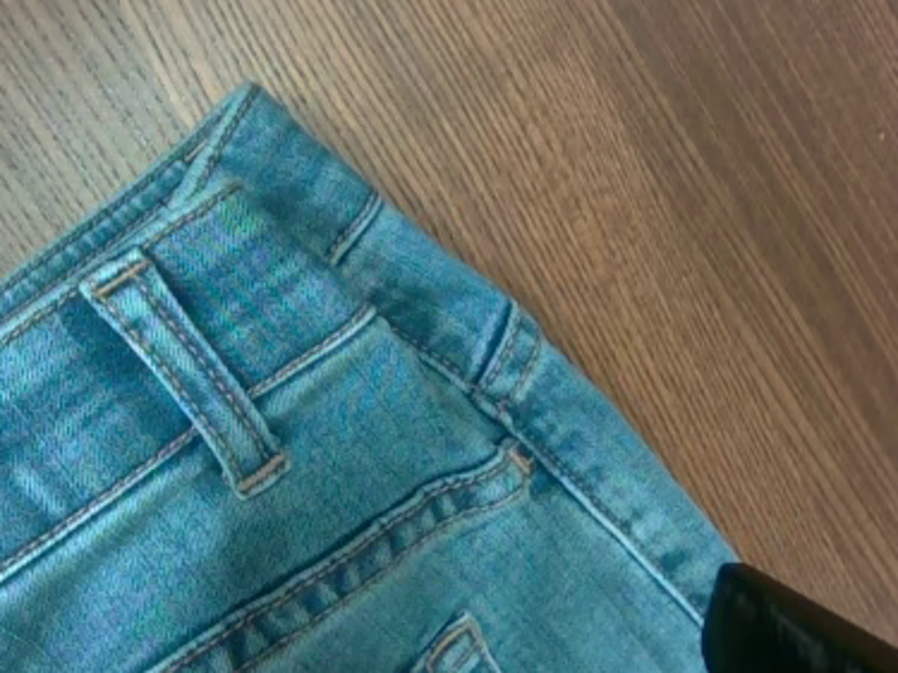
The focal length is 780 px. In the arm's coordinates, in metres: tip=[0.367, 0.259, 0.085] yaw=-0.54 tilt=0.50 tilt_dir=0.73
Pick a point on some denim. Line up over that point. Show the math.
Denim: at (324, 532)
Where the gripper would land: (284, 477)
Gap right in the image ≈ 0.010 m
Gap up in the image ≈ -0.014 m
Image right, in the arm's axes = (cos(yaw), sin(yaw)) = (cos(-0.54), sin(-0.54)) = (0.858, -0.514)
Image up, in the arm's axes = (-sin(yaw), cos(yaw)) = (0.514, 0.858)
Move = gap right * image right + gap up * image up = 0.010 * (0.858, -0.514) + (-0.014) * (0.514, 0.858) = (0.001, -0.017) m
Target = tip + move = (0.367, 0.259) + (0.001, -0.017) = (0.368, 0.242) m
Length of the move = sqrt(0.001^2 + (-0.017)^2) = 0.017 m
Lined up already (within 0.02 m)? 0.017 < 0.02, so yes
